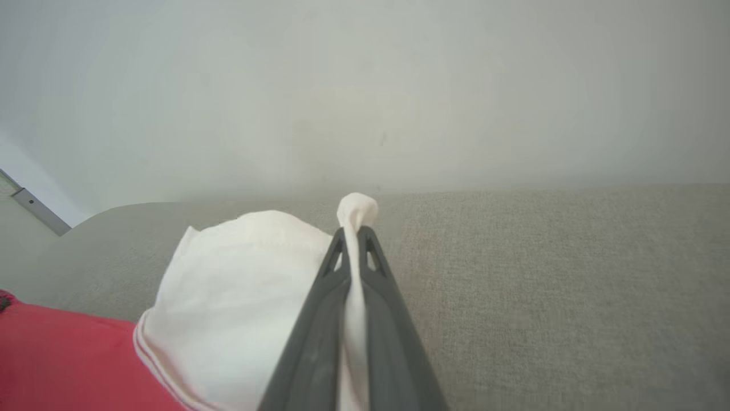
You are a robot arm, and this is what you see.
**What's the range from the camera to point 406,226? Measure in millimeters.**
about 201 millimeters

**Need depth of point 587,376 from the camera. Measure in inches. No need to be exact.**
about 5 inches

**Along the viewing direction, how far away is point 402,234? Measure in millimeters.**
about 196 millimeters

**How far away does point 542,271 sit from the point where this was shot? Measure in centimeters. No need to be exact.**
about 16 centimeters

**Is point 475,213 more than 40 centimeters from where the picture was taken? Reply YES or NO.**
NO

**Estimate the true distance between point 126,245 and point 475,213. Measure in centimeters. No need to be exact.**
about 30 centimeters

